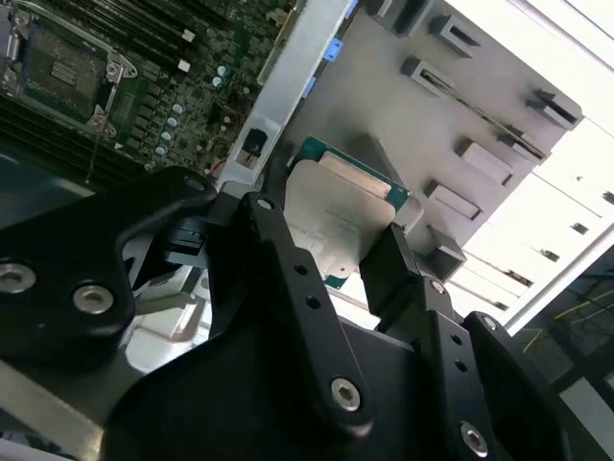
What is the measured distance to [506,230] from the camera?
0.40 m

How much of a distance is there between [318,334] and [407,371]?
0.03 m

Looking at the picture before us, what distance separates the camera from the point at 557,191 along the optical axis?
0.38 m

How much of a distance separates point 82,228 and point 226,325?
40mm

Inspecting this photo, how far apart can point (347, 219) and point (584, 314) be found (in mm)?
1754

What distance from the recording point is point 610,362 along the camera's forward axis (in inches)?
50.39

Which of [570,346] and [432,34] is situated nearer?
[432,34]

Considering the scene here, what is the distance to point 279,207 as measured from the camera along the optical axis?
0.11 m

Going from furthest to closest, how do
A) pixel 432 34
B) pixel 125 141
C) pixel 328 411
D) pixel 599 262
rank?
pixel 599 262 → pixel 125 141 → pixel 432 34 → pixel 328 411

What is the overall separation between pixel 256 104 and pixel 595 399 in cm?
197.6

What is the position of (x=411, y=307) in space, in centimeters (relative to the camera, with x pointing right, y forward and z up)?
(3.1, 11.3, -2.4)

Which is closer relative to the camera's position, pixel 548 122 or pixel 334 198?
pixel 334 198

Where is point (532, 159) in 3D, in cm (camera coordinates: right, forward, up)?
(19.9, 33.0, 6.0)

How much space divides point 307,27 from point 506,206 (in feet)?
1.02

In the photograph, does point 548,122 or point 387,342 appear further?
point 548,122

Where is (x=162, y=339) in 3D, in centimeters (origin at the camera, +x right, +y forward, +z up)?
(-9.2, 24.2, -7.1)

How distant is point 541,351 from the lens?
1.59 metres

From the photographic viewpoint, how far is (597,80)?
0.33 m

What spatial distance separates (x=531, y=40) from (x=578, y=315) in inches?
61.13

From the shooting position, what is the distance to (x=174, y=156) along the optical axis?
13.40 inches

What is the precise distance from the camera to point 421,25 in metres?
0.30

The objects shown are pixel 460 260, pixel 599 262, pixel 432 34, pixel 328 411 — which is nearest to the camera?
pixel 328 411

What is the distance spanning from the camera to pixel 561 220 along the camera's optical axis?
0.39m
